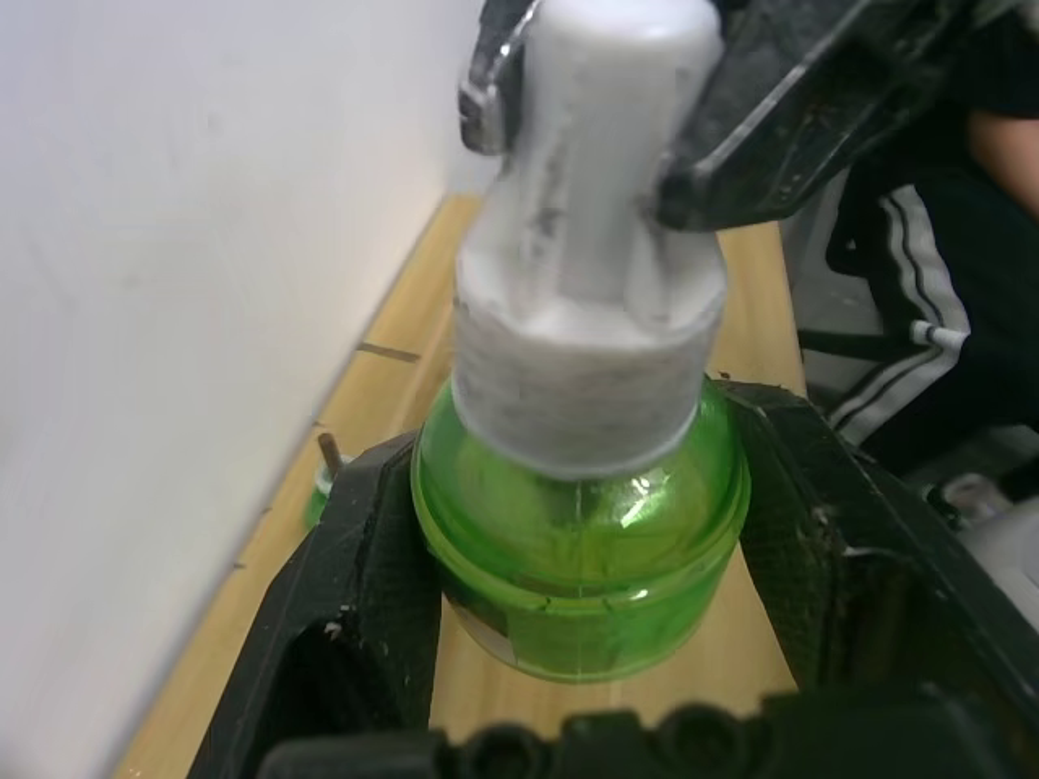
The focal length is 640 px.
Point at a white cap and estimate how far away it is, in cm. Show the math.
Location: (590, 312)
Endpoints: (471, 232), (716, 242)
Size in pixels = sqrt((716 - 471)**2 + (242 - 232)**2) = 245 px
Real size ~ 2.4 cm
Distance from the camera = focal length * real size / size in pixels = 640 * 2.4 / 245 = 6.3 cm
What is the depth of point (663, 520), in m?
0.069
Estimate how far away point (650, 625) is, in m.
0.074
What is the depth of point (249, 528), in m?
0.324
